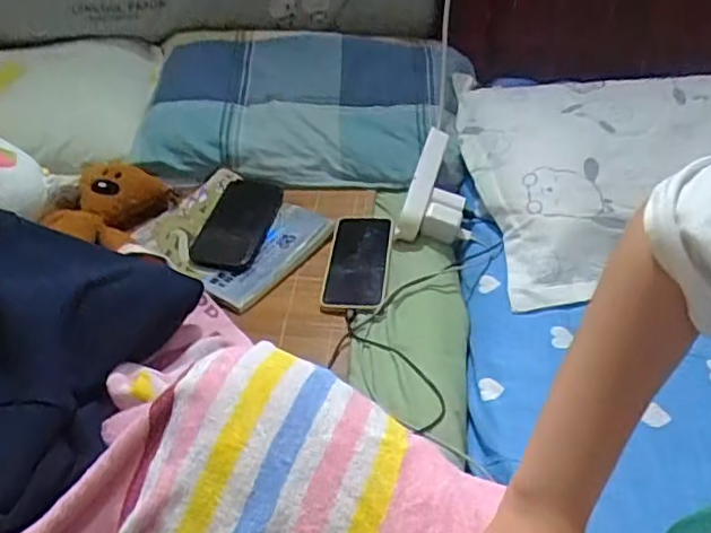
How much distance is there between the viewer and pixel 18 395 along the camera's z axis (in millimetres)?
570

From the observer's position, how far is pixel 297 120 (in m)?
0.962

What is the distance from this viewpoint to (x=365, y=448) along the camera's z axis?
0.434 meters

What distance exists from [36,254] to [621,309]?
62.1 centimetres

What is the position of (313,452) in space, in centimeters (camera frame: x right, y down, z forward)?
(-2.8, 12.2, 42.6)

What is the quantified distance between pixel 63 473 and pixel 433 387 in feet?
1.181

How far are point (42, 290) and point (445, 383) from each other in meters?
0.437

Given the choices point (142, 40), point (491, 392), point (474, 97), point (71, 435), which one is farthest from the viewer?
point (142, 40)

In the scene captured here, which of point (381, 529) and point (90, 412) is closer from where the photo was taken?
point (381, 529)

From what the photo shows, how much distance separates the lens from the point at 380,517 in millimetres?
411

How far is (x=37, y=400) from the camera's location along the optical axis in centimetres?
56.4

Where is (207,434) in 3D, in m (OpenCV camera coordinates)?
(-0.098, 0.111, 0.426)

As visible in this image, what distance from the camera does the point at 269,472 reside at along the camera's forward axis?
413mm

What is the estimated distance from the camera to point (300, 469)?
0.418 meters

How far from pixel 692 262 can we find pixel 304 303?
485mm

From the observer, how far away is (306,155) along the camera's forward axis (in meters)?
0.938

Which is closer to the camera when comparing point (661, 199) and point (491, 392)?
point (661, 199)

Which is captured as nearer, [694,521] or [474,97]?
[694,521]

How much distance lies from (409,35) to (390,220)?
400 millimetres

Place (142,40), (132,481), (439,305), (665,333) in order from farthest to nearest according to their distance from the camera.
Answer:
(142,40) → (439,305) → (132,481) → (665,333)

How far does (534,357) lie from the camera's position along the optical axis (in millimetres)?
692

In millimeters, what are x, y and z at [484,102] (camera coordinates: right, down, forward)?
(200, -255, 1000)

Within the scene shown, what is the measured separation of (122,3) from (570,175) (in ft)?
2.605
